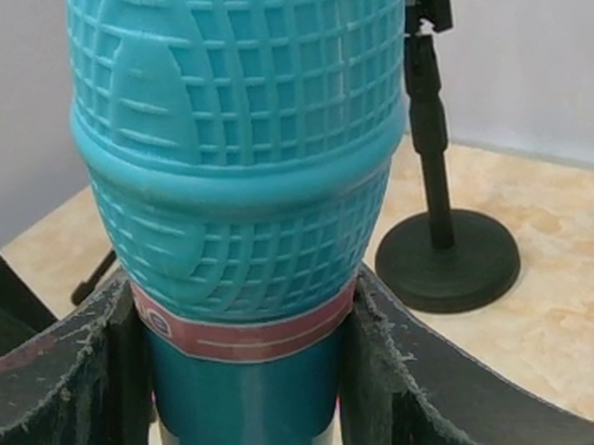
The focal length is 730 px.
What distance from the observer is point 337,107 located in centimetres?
8.3

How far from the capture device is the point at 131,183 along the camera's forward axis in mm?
85

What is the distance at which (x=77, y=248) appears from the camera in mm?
671

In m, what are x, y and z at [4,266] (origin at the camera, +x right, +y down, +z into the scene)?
(-0.093, 0.014, 0.226)

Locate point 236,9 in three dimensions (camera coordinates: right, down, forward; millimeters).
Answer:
(-6, -22, 73)

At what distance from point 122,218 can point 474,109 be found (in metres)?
0.669

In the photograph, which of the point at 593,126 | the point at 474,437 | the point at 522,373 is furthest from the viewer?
the point at 593,126

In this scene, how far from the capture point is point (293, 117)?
0.081m

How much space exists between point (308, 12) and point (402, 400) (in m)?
0.044

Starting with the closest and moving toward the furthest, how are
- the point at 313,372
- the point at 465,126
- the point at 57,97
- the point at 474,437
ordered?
the point at 474,437 < the point at 313,372 < the point at 465,126 < the point at 57,97

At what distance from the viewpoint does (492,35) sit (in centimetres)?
65.9

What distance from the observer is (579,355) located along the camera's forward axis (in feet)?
1.531

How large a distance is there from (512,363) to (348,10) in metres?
0.431

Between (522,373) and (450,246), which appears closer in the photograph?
(522,373)

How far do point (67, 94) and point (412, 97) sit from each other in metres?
0.472

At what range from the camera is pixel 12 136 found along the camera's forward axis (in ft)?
2.522

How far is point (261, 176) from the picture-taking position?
0.275 ft

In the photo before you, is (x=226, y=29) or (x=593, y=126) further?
(x=593, y=126)

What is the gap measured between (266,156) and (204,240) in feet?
0.046

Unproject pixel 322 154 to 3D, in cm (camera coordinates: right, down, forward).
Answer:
(0.3, -0.8, 8.5)

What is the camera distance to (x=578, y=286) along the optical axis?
0.511 meters

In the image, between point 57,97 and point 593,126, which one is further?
point 57,97

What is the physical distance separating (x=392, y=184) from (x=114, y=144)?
1.881 ft
